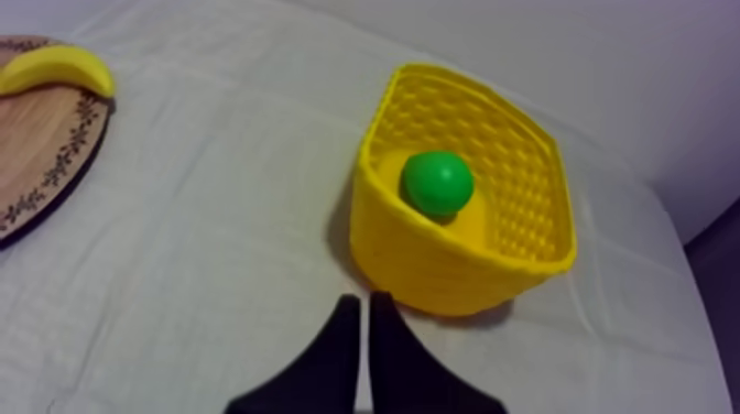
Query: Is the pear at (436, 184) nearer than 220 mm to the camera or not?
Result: no
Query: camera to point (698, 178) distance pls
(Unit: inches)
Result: 28.5 in
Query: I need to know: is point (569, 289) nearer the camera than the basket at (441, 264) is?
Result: no
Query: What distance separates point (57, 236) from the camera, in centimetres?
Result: 24.2 cm
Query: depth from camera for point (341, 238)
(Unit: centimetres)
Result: 34.7 cm
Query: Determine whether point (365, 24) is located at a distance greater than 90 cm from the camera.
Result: no
